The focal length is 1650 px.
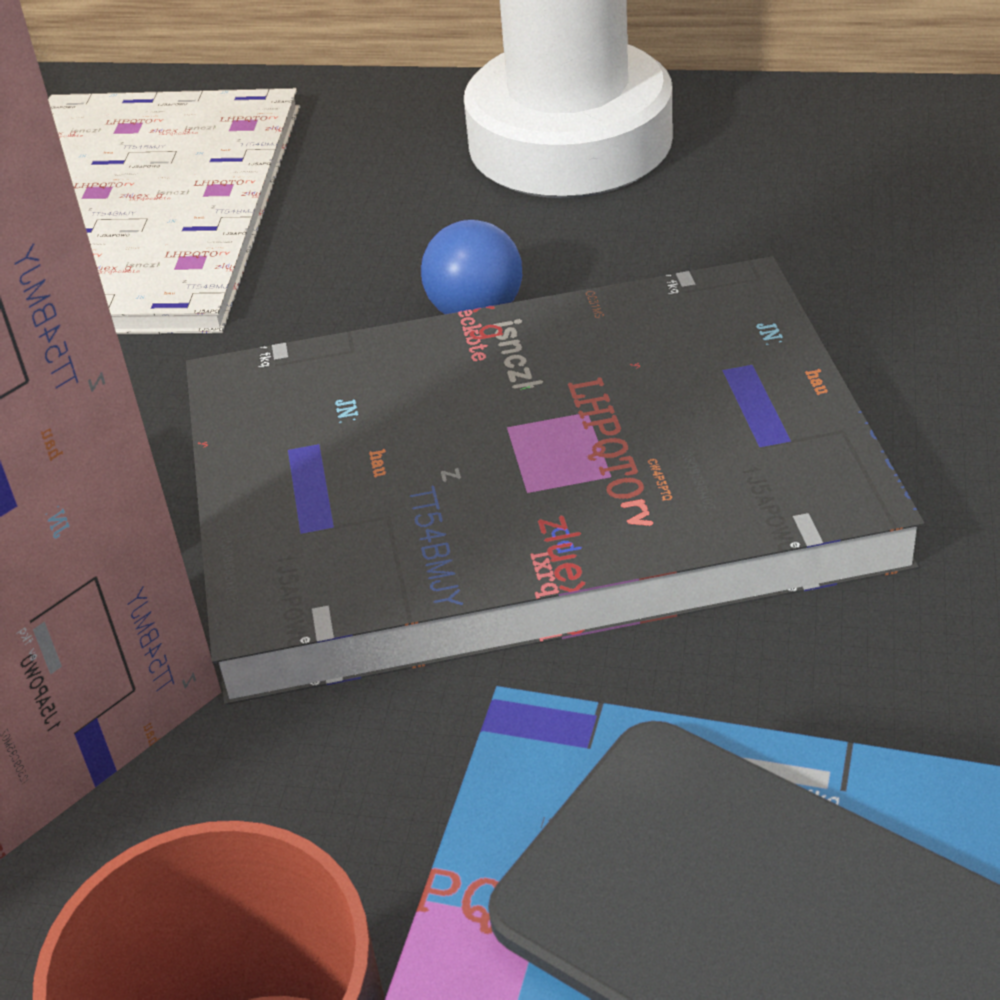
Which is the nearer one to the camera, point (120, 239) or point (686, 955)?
point (686, 955)

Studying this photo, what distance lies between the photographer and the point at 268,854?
1.390 feet

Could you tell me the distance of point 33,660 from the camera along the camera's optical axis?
19.40 inches

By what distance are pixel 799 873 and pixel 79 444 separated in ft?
0.758

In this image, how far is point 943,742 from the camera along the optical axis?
0.526 metres

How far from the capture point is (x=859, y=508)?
1.888ft

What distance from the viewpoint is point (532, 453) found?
0.610 metres

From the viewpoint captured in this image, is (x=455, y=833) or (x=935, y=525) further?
(x=935, y=525)

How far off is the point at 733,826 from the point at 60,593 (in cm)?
21.5

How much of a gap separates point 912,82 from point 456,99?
23.1 cm

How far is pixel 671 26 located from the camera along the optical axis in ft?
2.760

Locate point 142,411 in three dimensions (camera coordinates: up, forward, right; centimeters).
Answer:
(3.7, 68.2, -14.8)

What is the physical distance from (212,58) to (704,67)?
10.49 inches

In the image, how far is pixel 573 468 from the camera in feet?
1.976

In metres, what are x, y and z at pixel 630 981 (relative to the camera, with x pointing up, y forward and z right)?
(-0.106, 0.365, 0.029)

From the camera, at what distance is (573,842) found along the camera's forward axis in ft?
1.291

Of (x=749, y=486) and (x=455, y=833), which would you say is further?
(x=749, y=486)
